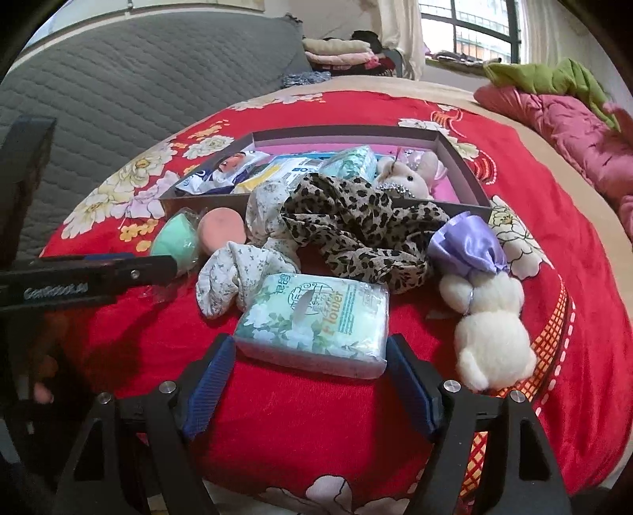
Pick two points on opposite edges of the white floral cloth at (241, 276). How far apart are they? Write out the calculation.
Real size ~ 3.5 cm
Opposite edges: (222, 246), (255, 296)
Apparent size = sqrt((255 - 222)**2 + (296 - 246)**2) = 60 px
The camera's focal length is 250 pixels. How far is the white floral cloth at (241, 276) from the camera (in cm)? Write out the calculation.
Depth = focal length * real size / apparent size = 250 * 3.5 / 60 = 14.6 cm
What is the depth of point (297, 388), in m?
0.12
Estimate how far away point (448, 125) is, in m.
0.38
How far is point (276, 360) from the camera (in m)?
0.12
